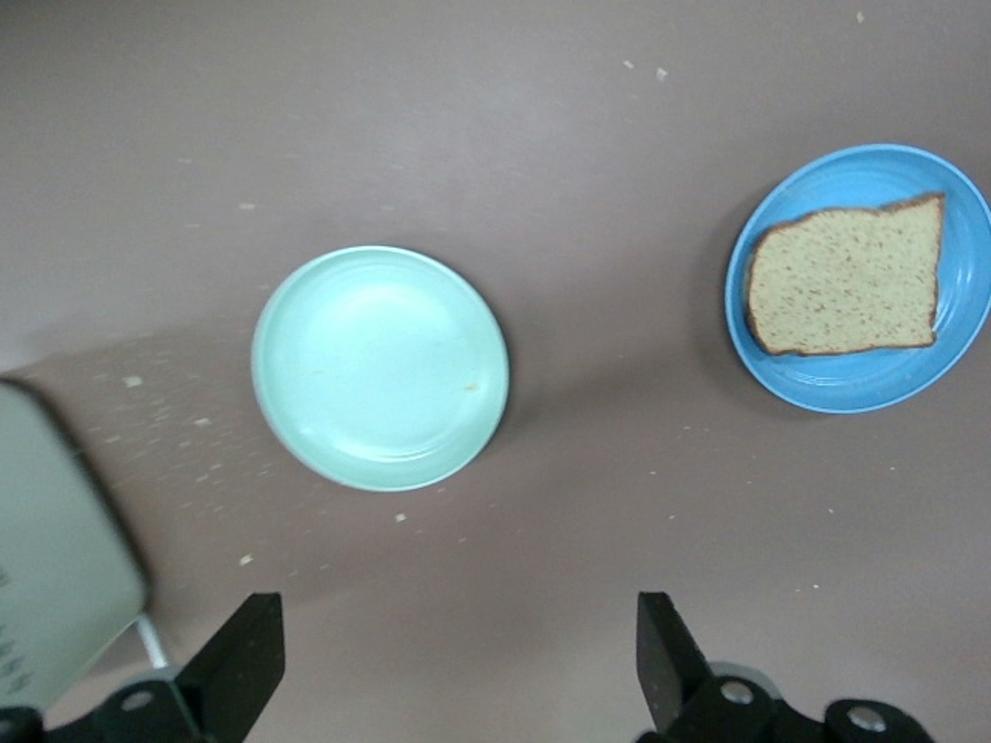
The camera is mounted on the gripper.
Figure out the three-component gripper-frame offset to the pale green plate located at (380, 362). (Unit: meters) Use signs: + is right and down and forward.
(-0.086, -0.046, +0.322)
How far to go forward till I'm level with the top bread slice, in meters?
0.282
Does the end effector have to travel left to line up with the top bread slice?
nope
